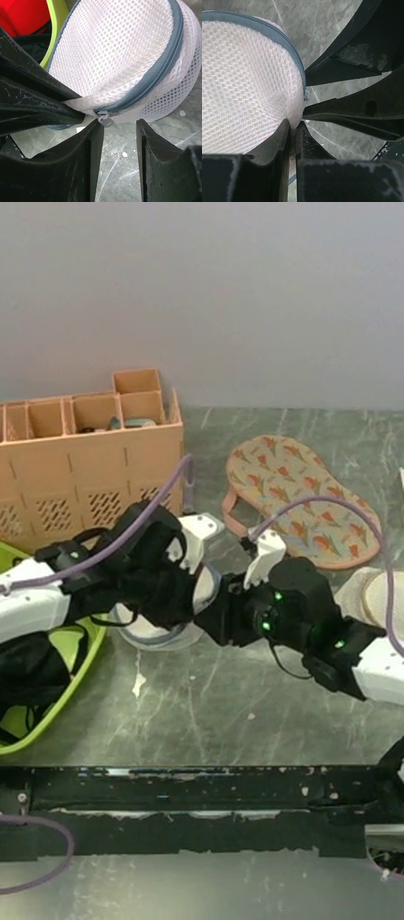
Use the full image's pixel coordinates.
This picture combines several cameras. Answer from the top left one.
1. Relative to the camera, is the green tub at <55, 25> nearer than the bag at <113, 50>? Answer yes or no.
No.
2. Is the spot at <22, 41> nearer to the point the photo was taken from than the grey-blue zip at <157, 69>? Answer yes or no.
No.
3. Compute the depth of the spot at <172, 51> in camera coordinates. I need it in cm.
11.1cm.
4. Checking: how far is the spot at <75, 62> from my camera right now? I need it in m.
0.181m.
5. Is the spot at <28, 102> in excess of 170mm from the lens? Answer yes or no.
No.
